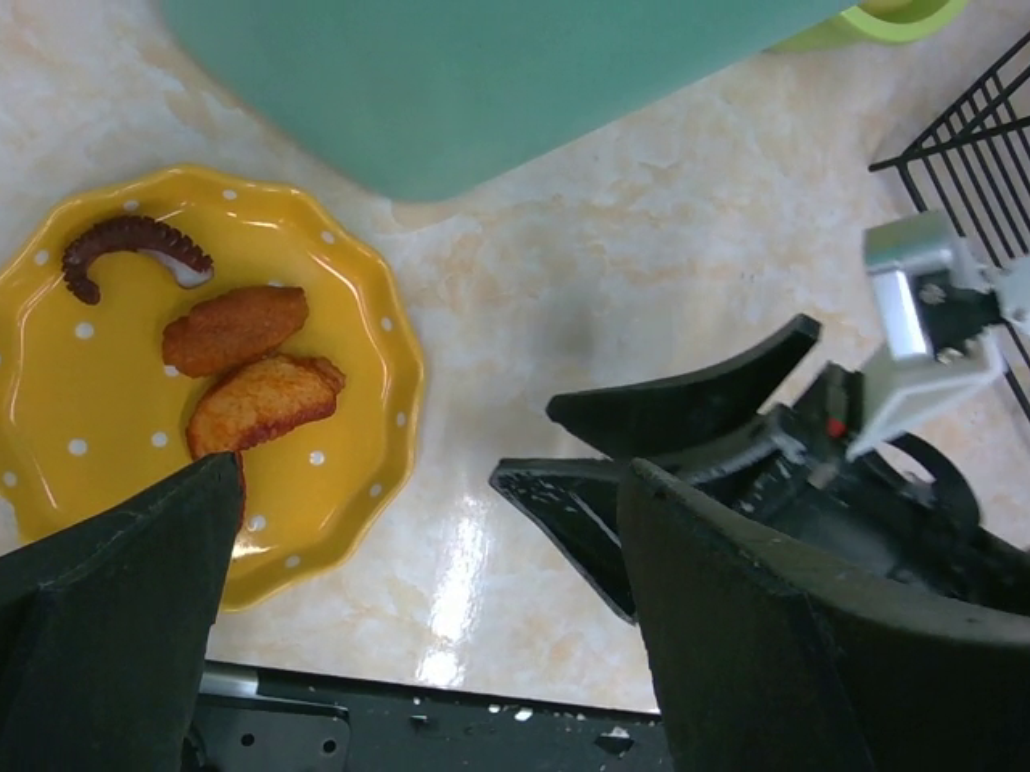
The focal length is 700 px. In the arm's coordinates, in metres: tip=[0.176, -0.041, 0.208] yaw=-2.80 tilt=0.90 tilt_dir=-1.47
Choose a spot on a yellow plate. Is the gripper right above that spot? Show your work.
Yellow plate: pixel (76, 402)
Spot straight below the gripper: (309, 426)
Error right in the image ≈ -0.099 m
Error up in the image ≈ 0.011 m
Image right, in the arm's axes = (cos(yaw), sin(yaw)) = (cos(-2.80), sin(-2.80)) = (-0.942, -0.335)
Image up, in the arm's axes = (-sin(yaw), cos(yaw)) = (0.335, -0.942)
Move = error right · image right + error up · image up = -0.099 · (-0.942, -0.335) + 0.011 · (0.335, -0.942) = (0.097, 0.023) m
New position = tip + move = (0.176, -0.041) + (0.097, 0.023) = (0.273, -0.018) m
Length of the move = √(0.097² + 0.023²) = 0.100 m
Lined up (within 0.02 m)? 0.100 ≥ 0.02, so no
